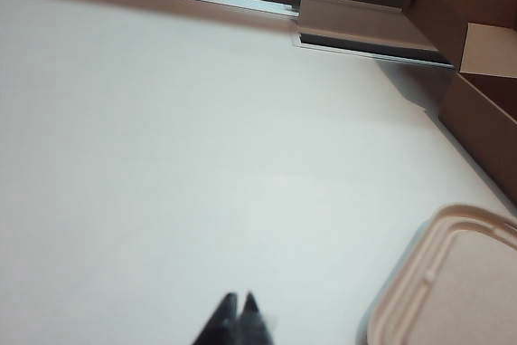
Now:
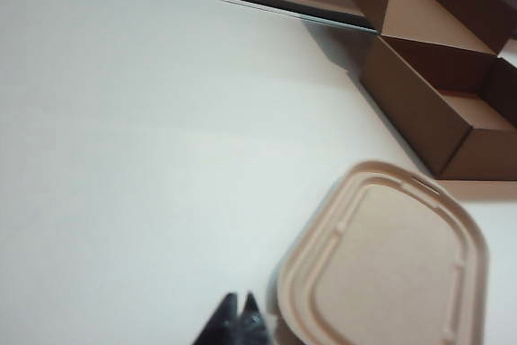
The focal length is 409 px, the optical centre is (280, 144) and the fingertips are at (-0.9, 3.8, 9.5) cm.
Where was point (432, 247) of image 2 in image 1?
out of view
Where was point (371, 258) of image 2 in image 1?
[465, 310]
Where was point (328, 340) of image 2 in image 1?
out of view
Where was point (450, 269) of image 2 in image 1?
out of view
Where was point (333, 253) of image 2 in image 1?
[424, 304]
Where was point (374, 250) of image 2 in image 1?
[468, 302]
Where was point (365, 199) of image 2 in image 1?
[454, 246]
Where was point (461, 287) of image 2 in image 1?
out of view
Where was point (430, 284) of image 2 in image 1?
out of view
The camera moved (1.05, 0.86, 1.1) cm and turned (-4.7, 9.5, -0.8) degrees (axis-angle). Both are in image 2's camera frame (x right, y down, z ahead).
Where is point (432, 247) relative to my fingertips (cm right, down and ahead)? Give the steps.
In image 1: out of view, so can't triangulate
Depth by eye ≈ 31.1 cm
Right of the camera = (x - centre x) * depth / focal length = (432 - 280) * 31.1 / 409 = 11.6 cm
Down from the camera = (y - centre y) * depth / focal length = (247 - 144) * 31.1 / 409 = 7.8 cm
Offset = (right, down, depth) - fingertips = (11.6, 7.8, 31.1) - (-0.9, 3.8, 9.5) = (12.5, 4.0, 21.6) cm
Is that point where the fingertips would close? no
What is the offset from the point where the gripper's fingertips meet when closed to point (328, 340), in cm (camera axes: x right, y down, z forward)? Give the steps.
In image 1: out of view, so can't triangulate
Depth by eye ≈ 22.9 cm
Right of the camera = (x - centre x) * depth / focal length = (328 - 280) * 22.9 / 409 = 2.7 cm
Down from the camera = (y - centre y) * depth / focal length = (340 - 144) * 22.9 / 409 = 11.0 cm
Offset = (right, down, depth) - fingertips = (2.7, 11.0, 22.9) - (-0.9, 3.8, 9.5) = (3.6, 7.2, 13.4) cm
Is that point where the fingertips would close? no
